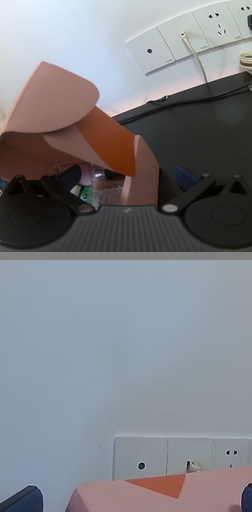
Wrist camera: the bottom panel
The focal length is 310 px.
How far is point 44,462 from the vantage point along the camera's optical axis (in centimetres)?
42.2

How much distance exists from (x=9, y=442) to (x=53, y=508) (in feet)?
0.376

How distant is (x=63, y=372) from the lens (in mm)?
442

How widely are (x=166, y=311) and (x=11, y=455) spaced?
1.077ft

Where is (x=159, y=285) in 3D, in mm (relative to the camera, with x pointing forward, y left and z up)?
(501, -54, 169)

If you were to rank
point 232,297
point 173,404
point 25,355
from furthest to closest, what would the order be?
point 232,297 → point 173,404 → point 25,355

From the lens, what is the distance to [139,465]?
462 millimetres

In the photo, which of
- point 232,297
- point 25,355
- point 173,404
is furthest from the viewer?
point 232,297

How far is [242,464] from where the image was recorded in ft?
1.707

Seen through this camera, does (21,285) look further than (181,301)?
No

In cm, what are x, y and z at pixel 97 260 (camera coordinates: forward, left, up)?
(47.1, 4.8, 20.3)

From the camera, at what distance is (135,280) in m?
0.489

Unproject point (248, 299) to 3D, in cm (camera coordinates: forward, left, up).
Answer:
(56.1, -23.7, 17.4)

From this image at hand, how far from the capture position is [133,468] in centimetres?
45.8

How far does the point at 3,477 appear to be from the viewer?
40.2 centimetres

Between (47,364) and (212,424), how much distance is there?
0.286 metres

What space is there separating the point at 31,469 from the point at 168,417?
0.224 m

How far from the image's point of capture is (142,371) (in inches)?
18.91

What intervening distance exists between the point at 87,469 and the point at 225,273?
43.2 cm

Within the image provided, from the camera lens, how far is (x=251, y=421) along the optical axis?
540 mm

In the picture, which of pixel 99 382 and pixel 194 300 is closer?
pixel 99 382

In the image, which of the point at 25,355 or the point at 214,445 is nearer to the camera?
the point at 25,355

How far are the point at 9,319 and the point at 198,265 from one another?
34.0cm
